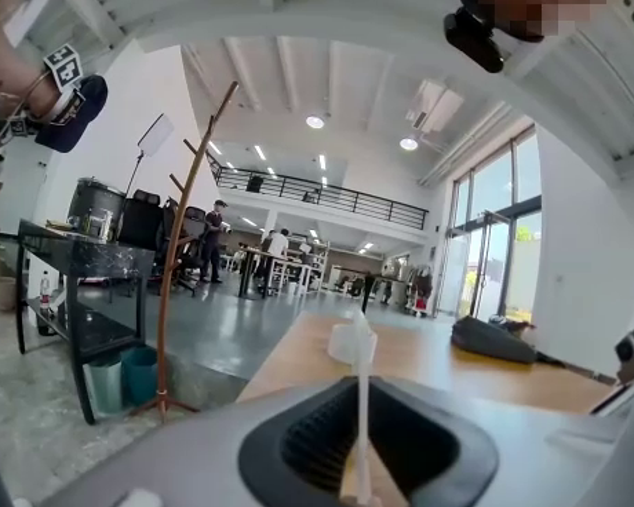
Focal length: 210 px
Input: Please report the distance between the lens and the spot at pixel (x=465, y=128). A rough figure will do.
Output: Approximately 392 cm.
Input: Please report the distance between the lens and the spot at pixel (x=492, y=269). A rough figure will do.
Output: Approximately 318 cm.
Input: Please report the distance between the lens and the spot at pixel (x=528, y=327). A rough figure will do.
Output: Approximately 192 cm.
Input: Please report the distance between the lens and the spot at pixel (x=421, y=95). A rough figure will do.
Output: Approximately 354 cm.
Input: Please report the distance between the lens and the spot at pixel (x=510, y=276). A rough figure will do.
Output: Approximately 284 cm.
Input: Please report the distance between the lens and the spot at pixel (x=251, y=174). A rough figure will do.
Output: Approximately 575 cm.
